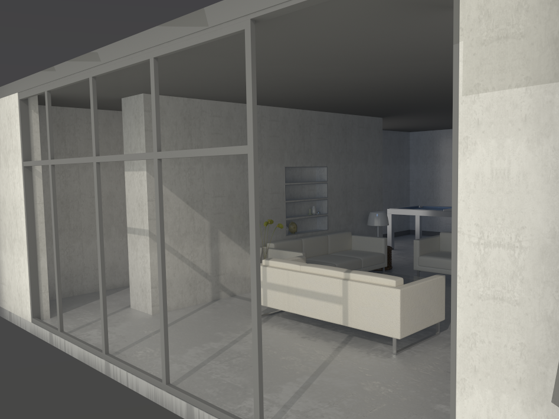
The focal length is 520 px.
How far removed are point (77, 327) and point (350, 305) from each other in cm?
292

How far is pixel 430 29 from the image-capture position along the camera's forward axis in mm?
3355

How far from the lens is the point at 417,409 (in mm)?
3498

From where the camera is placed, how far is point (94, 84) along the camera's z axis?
439cm

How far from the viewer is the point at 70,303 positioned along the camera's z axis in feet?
21.7

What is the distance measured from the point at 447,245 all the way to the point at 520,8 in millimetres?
6213

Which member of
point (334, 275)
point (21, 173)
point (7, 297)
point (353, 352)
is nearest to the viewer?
point (353, 352)

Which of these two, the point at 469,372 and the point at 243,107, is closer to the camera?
the point at 469,372

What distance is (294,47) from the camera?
378cm

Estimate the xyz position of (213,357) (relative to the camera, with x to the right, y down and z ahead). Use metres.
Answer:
(-0.58, 1.30, 4.56)

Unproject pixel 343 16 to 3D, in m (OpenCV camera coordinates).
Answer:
(0.37, -1.12, 3.04)

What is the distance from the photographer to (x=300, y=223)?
26.2ft

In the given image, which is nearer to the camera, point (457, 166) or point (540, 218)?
point (540, 218)

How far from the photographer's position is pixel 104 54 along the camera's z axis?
418 cm

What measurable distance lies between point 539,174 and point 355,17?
161 centimetres

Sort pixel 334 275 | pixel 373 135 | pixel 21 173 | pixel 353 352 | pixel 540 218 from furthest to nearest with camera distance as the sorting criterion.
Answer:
pixel 373 135
pixel 21 173
pixel 334 275
pixel 353 352
pixel 540 218

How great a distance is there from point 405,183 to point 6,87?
9189mm

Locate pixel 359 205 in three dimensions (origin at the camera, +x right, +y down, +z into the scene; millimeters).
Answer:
(1334, -63, 8695)

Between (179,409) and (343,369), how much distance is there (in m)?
1.34

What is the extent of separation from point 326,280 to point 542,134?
330 cm

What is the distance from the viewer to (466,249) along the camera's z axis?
2.13 meters

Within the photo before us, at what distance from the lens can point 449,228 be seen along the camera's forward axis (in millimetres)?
12164

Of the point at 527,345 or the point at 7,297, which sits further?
the point at 7,297
